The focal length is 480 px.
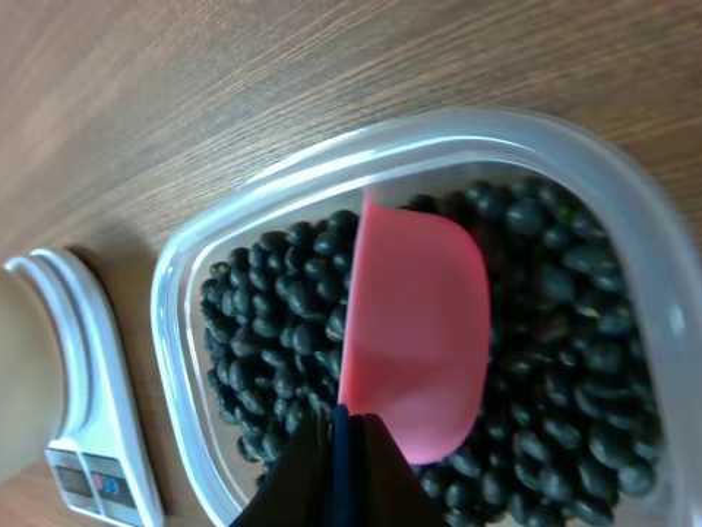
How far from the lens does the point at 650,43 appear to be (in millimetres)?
132

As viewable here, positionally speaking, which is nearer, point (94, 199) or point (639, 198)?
point (639, 198)

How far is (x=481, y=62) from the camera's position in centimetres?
16.1

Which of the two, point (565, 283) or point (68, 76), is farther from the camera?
point (68, 76)

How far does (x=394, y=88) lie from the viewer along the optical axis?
0.182 metres

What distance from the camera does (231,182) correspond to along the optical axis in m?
0.245

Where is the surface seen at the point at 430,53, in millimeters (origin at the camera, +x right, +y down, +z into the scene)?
(29, -76, 171)

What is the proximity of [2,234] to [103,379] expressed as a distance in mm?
252

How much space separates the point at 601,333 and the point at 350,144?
0.244 ft

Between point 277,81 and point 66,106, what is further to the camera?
point 66,106

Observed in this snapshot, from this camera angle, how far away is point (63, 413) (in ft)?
1.027

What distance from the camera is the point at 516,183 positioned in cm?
12.1

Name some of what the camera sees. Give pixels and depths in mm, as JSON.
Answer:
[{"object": "tub", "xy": [180, 286], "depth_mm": 165}, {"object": "pink scoop", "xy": [414, 344], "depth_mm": 109}]

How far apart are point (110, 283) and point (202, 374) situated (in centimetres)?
20.5

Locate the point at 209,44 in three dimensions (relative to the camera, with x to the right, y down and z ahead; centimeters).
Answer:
(-7.3, -11.3, 24.1)

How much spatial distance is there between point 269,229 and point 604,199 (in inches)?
3.70

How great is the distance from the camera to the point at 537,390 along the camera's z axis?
0.412 ft

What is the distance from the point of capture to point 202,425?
0.171 meters
